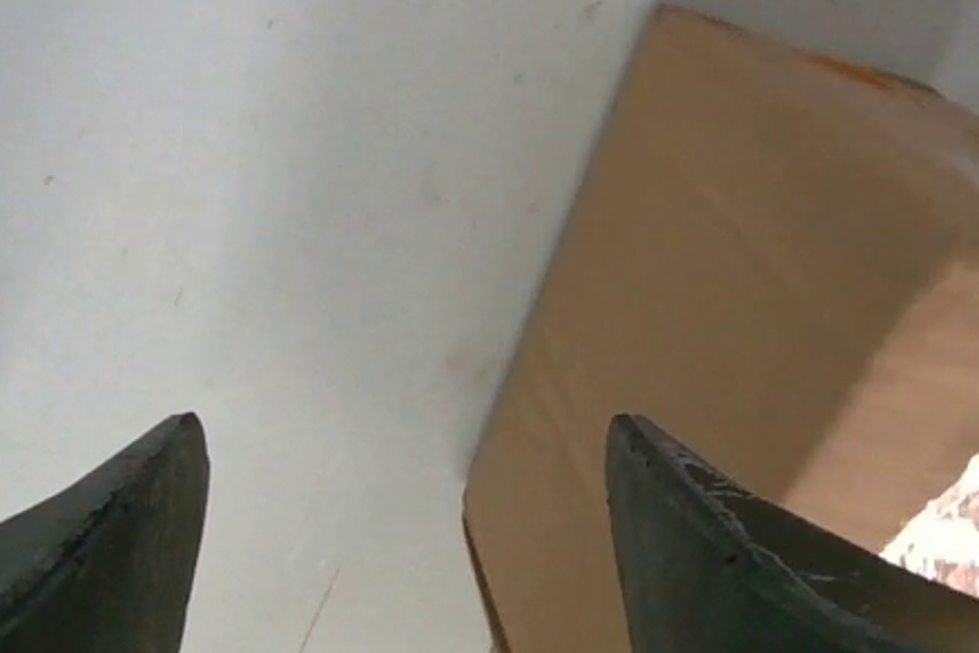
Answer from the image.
Operator: Please report the left/right offset of the small brown cardboard express box near (948, 353) from the gripper. (in cm) Use signs: + is right.
Robot: +9.1
